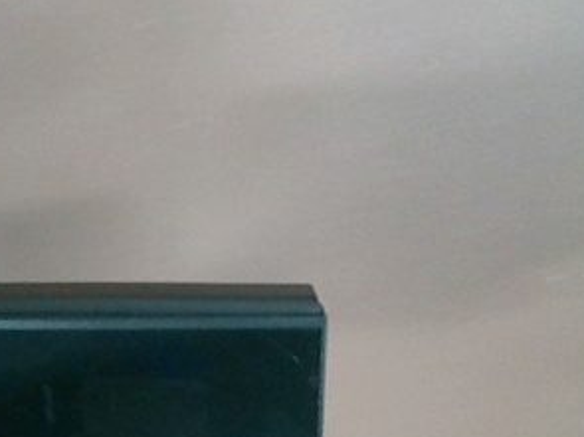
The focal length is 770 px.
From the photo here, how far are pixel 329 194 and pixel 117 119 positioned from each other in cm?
7.4

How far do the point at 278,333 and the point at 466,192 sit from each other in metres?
0.158

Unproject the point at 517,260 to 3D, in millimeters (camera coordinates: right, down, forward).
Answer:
(77, 15, 280)

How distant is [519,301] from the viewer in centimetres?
28.6

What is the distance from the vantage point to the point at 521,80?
0.837ft

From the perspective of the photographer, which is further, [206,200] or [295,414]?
[206,200]

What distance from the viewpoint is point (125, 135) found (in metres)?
0.240

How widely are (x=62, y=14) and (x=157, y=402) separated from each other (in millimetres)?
144

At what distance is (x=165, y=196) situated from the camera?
0.249 metres

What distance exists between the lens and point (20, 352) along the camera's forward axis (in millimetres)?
117

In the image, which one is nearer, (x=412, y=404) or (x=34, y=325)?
(x=34, y=325)

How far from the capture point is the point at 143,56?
23.2 cm

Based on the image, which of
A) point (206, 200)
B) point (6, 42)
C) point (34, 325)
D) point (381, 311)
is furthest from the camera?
point (381, 311)

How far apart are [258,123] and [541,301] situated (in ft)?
0.403

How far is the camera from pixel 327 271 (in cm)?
27.0

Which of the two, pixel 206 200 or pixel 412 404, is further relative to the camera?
pixel 412 404

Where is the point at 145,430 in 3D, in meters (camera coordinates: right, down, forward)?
(-0.024, 0.035, 0.123)

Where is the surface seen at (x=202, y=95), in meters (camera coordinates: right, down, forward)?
(-0.028, -0.038, 0.239)

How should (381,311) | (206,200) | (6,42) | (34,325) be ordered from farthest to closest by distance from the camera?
(381,311) → (206,200) → (6,42) → (34,325)

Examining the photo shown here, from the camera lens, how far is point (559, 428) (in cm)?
31.1

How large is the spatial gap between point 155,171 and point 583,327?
0.166m

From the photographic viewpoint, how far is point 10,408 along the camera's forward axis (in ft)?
0.390

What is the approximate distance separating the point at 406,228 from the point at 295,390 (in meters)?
0.150
